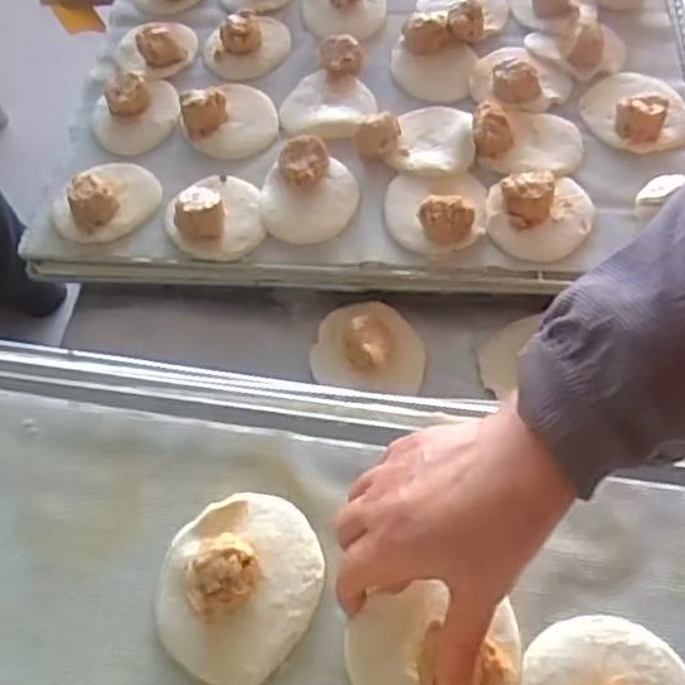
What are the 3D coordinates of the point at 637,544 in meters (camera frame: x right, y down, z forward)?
(0.171, 0.112, 0.469)

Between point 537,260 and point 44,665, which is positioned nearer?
point 44,665

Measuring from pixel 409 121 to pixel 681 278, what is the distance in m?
0.39

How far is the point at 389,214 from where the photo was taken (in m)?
0.65

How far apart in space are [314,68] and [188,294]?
0.868 ft

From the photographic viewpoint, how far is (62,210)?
66.3cm

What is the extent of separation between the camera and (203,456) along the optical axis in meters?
0.51

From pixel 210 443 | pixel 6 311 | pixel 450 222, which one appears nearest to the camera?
pixel 210 443

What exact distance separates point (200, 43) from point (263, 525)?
0.53 m

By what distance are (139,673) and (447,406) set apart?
0.24 meters

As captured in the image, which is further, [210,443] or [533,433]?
[210,443]

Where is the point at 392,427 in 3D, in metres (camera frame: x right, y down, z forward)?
(0.033, 0.051, 0.510)

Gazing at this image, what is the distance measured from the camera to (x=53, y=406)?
1.751ft

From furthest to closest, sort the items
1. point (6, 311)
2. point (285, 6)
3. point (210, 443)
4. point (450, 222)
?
point (6, 311)
point (285, 6)
point (450, 222)
point (210, 443)

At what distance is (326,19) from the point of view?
29.48 inches

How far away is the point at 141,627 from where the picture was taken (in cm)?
47.9

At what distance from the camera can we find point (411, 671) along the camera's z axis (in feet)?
1.44

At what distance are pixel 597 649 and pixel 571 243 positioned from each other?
303mm

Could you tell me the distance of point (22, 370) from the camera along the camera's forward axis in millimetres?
557

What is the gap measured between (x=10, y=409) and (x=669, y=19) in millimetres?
683

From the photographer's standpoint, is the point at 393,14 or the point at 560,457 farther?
the point at 393,14

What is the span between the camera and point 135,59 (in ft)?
2.53

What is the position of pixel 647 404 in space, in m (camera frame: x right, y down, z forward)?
(0.137, 0.026, 0.351)
